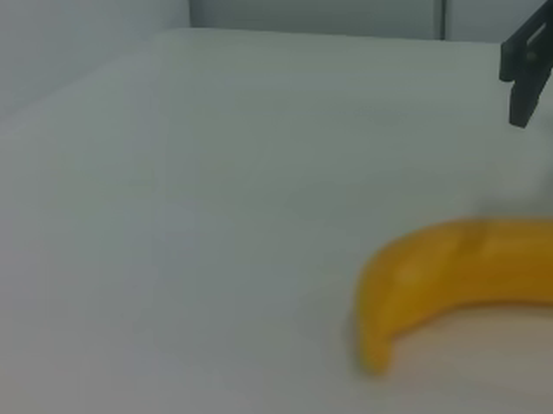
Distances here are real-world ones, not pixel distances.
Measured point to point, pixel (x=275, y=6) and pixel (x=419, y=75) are 223 mm apart.
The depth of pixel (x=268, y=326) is 475 mm.
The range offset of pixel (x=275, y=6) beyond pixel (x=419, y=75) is 173 mm.
